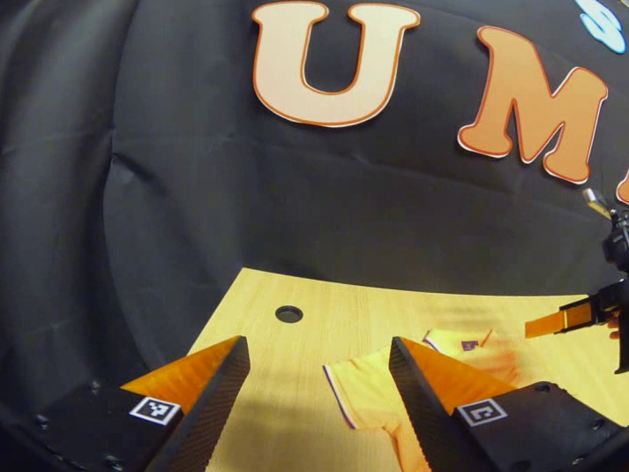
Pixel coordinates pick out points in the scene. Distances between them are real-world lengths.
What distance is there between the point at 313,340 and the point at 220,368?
0.420 metres

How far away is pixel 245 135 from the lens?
1.670 feet

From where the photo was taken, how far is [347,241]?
2.041 ft

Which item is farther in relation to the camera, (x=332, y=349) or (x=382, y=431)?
(x=332, y=349)

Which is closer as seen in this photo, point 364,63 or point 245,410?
point 245,410

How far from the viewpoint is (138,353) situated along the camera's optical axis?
642mm

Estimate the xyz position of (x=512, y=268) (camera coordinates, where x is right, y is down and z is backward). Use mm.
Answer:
(486, 99, -570)

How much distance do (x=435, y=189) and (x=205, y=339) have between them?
55.1 cm

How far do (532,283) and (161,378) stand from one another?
80.4 centimetres

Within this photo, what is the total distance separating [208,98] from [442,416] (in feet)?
1.954

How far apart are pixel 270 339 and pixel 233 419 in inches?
7.79

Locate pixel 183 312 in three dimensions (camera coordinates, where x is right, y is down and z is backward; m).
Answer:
(-0.343, 0.233, -0.664)

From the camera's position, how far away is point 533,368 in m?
0.383

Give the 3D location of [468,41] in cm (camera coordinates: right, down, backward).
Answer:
(29.0, -41.0, -34.7)

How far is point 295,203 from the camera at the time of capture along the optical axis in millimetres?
586

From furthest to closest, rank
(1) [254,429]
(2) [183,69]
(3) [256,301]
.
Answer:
1. (3) [256,301]
2. (2) [183,69]
3. (1) [254,429]

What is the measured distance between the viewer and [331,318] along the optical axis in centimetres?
56.0

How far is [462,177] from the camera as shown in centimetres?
49.8

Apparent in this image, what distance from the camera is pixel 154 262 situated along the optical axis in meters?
0.586

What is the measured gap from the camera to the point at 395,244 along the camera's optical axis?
61.3cm

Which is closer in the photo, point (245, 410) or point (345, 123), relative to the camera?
point (245, 410)

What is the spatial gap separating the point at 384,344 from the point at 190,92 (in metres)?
0.671

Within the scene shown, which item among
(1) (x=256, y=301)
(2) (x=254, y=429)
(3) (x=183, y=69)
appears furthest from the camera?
(1) (x=256, y=301)
